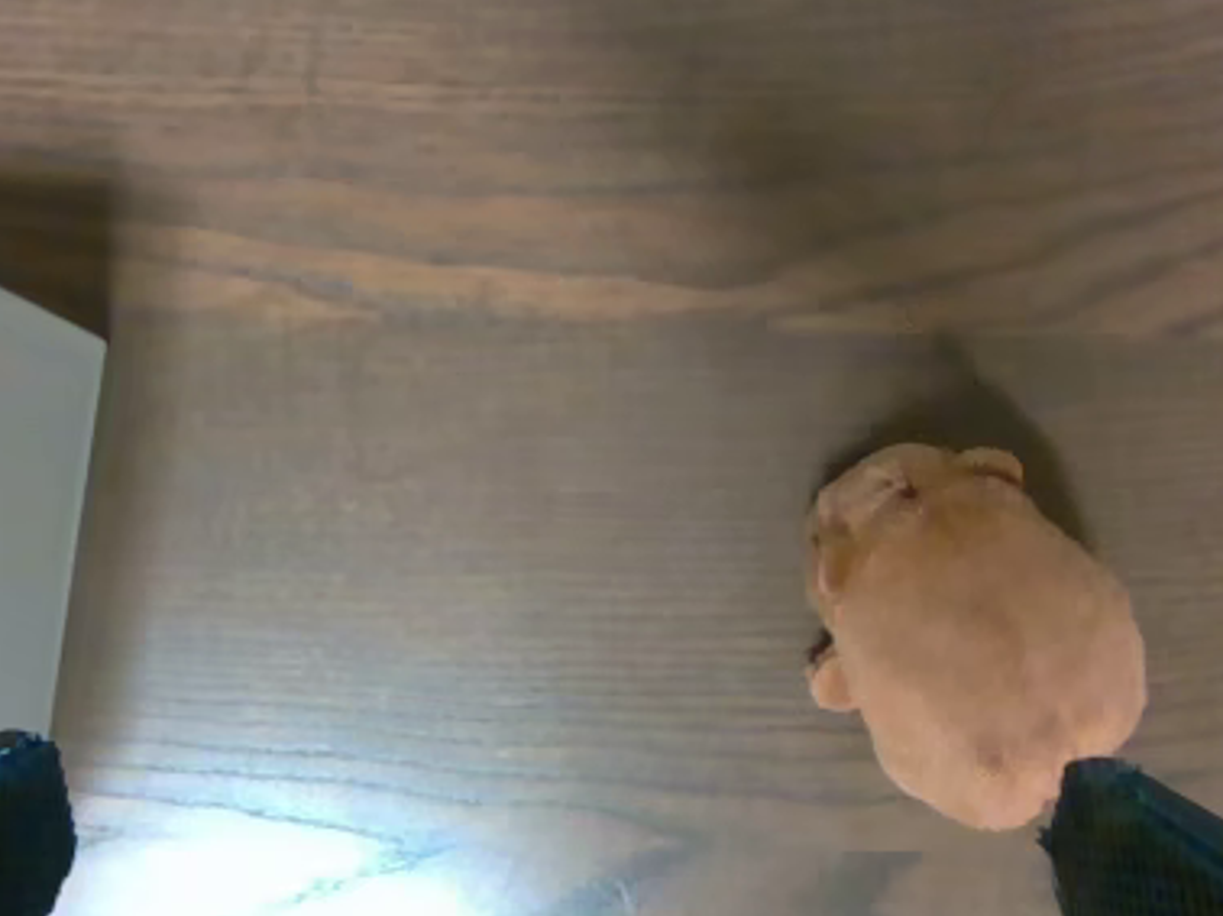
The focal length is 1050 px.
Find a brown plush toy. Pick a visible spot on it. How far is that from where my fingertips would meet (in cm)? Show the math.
Where the fingertips would meet: at (548, 831), depth ≈ 9.5 cm
Brown plush toy: at (981, 658), depth ≈ 28.5 cm
Forward = object depth - fingertip depth = 28.5 - 9.5 = 19.0 cm
Right of the fingertips ≈ 11.8 cm
Down from the fingertips ≈ 2.3 cm
Distance = sqrt(forward^2 + right^2 + down^2) = sqrt(19.0^2 + 11.8^2 + 2.3^2) = 22.5 cm
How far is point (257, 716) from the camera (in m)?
0.359
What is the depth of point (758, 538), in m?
0.366
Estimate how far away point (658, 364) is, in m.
0.373
